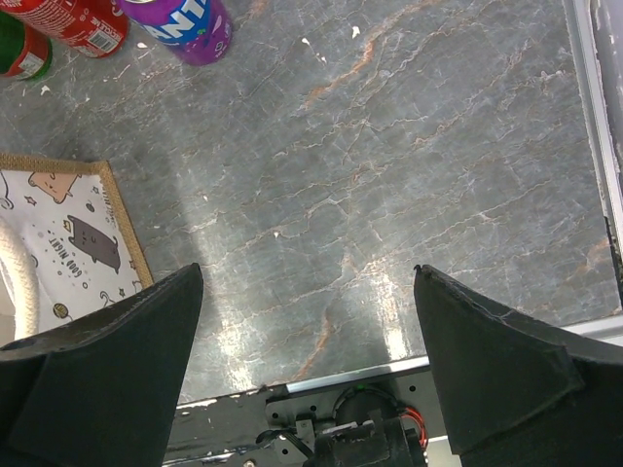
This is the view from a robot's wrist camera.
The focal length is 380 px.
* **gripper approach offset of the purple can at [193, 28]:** 227 mm
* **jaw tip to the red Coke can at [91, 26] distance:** 318 mm
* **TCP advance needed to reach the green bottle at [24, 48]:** 266 mm
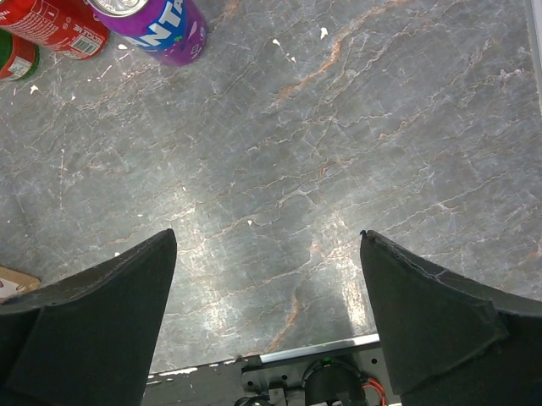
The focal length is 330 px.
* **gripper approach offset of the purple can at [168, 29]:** 186 mm
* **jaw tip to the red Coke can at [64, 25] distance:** 277 mm
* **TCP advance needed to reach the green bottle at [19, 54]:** 239 mm
